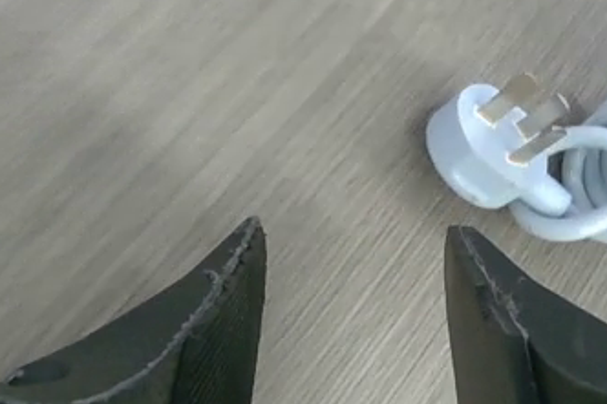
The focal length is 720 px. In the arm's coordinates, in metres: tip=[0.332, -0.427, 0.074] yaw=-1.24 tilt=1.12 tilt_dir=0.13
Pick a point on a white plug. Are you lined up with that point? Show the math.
White plug: pixel (494, 139)
Spot straight below the gripper: (279, 256)
Offset right in the picture ≈ 0.057 m
Offset up in the picture ≈ 0.033 m
Picture right, in the arm's axes = (cos(yaw), sin(yaw)) = (cos(-1.24), sin(-1.24)) = (0.325, -0.946)
Picture up, in the arm's axes = (-sin(yaw), cos(yaw)) = (0.946, 0.325)
Move = offset right · picture right + offset up · picture up = 0.057 · (0.325, -0.946) + 0.033 · (0.946, 0.325) = (0.050, -0.043) m
Target = tip + move = (0.332, -0.427) + (0.050, -0.043) = (0.382, -0.470) m
Distance to move = √(0.050² + (-0.043)²) = 0.066 m
Lined up (within 0.02 m)? 0.066 ≥ 0.02, so no
